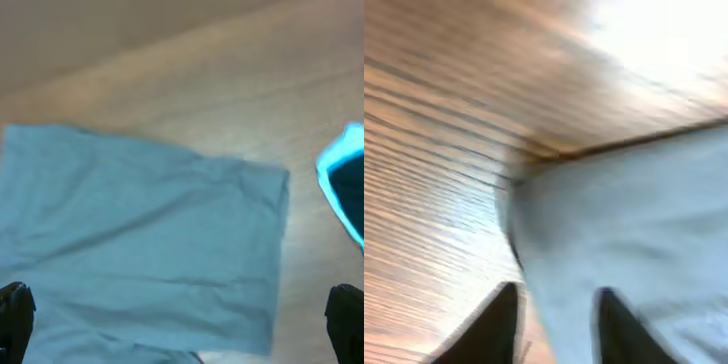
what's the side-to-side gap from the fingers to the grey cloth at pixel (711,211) It comes to 74 millimeters to the right.
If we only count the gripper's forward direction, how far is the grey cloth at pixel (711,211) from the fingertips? 66 millimeters forward.
